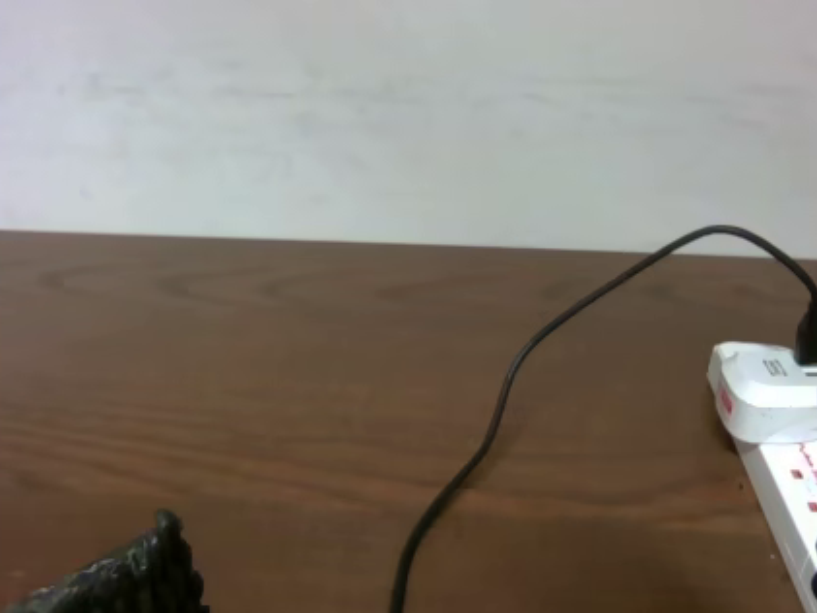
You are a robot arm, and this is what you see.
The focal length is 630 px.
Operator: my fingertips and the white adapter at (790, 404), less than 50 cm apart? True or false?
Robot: True.
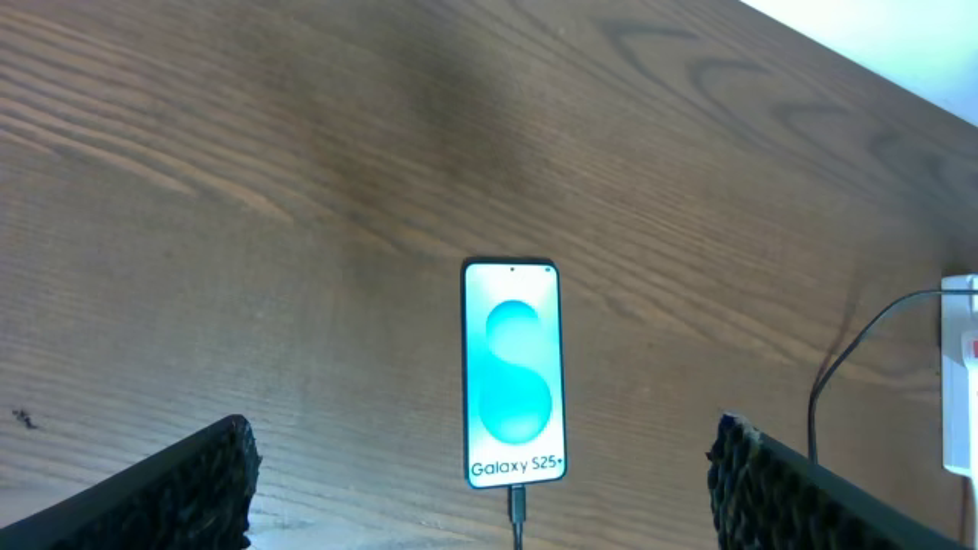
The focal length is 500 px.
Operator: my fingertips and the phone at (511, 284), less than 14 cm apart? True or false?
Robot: False.
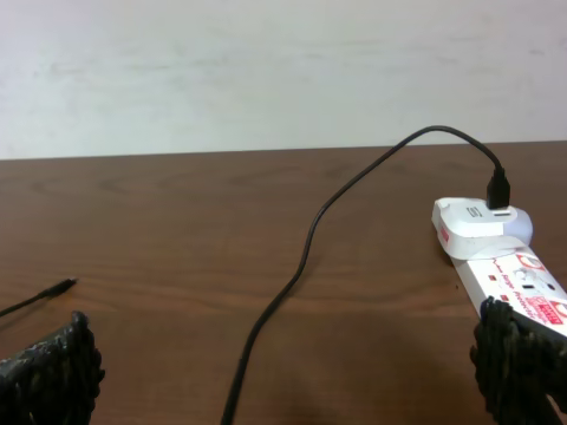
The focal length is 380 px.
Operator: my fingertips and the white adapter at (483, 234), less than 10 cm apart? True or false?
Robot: False.
